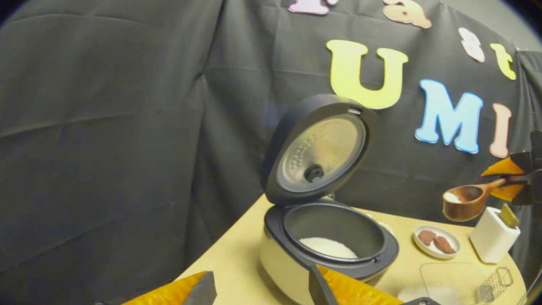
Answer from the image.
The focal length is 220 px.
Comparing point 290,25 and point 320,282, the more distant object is point 290,25.
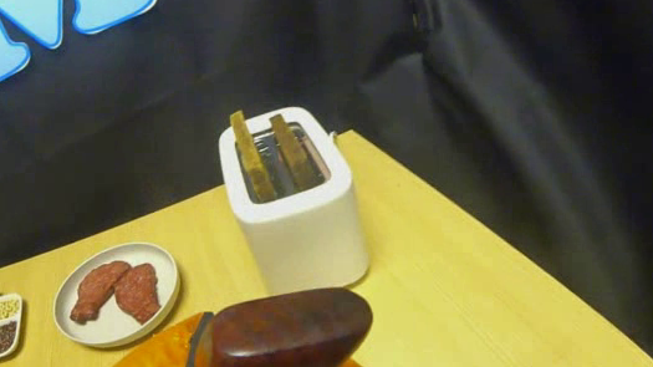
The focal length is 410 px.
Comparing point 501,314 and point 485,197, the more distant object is point 485,197.
